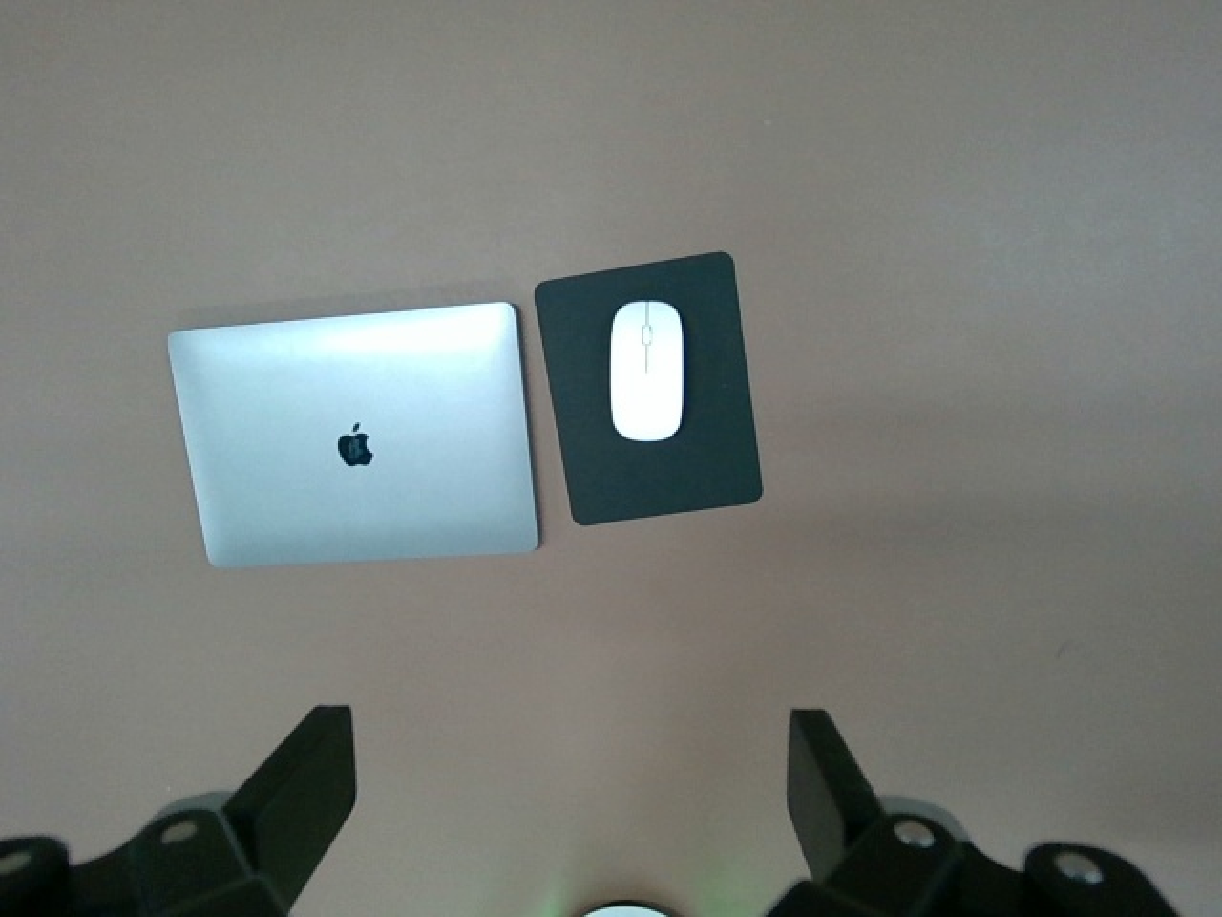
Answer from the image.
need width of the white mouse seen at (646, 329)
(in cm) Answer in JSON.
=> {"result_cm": 5.8}
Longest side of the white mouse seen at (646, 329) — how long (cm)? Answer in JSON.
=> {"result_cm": 11.0}
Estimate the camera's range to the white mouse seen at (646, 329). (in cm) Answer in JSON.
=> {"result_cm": 58.9}
